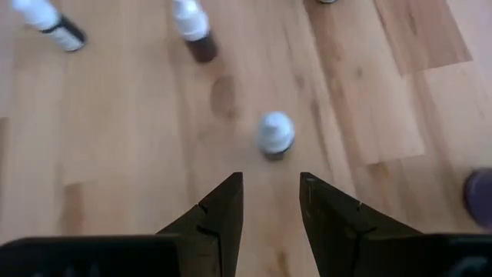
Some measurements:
forward distance from fingertips along the gripper's pointing direction to the small white-capped bottle at (275, 133): 0.6cm
